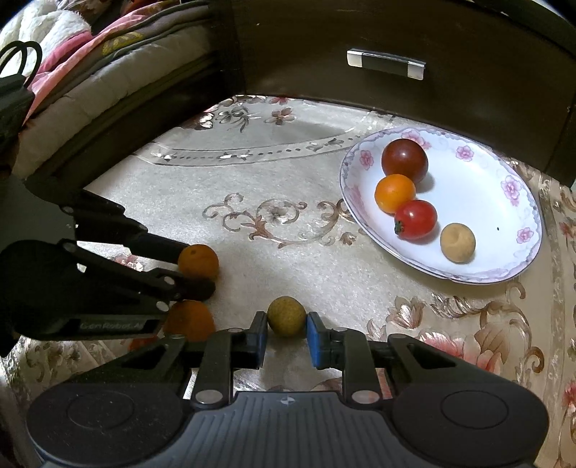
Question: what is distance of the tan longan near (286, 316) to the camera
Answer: around 13.1 cm

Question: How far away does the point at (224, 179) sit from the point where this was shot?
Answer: around 25.6 cm

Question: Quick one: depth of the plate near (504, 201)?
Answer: around 17.8 cm

